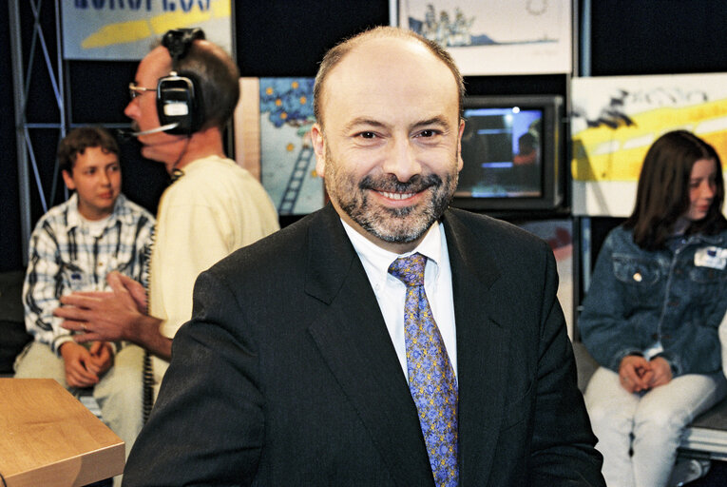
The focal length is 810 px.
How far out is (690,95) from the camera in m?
3.59

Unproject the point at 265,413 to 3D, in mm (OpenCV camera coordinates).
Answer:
(-142, 246, 1173)

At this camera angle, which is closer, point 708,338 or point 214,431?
point 214,431

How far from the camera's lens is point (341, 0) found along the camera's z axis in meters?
4.16

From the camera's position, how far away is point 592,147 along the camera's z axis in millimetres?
3801

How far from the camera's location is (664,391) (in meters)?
2.88

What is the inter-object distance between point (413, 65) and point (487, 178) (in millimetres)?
2500

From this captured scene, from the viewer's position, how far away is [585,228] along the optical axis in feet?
13.1

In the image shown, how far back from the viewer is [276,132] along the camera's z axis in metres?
3.88

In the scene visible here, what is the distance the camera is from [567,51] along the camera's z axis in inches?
149

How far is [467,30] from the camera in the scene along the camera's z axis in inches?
152

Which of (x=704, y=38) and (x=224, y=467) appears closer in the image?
(x=224, y=467)

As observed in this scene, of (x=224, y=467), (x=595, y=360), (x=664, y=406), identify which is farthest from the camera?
(x=595, y=360)

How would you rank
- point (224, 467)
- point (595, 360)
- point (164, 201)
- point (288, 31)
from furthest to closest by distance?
1. point (288, 31)
2. point (595, 360)
3. point (164, 201)
4. point (224, 467)

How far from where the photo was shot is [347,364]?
1201 millimetres

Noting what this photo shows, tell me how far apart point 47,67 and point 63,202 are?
705 millimetres

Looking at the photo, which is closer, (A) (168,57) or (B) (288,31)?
(A) (168,57)

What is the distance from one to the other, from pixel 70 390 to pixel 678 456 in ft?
7.55

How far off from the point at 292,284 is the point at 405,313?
0.19 metres

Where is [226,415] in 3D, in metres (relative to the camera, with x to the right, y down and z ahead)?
(-0.19, 0.24, 1.13)

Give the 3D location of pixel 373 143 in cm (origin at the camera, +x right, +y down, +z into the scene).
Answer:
(1, -15, 125)

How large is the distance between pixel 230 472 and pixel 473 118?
2770 millimetres

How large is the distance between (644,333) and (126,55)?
268cm
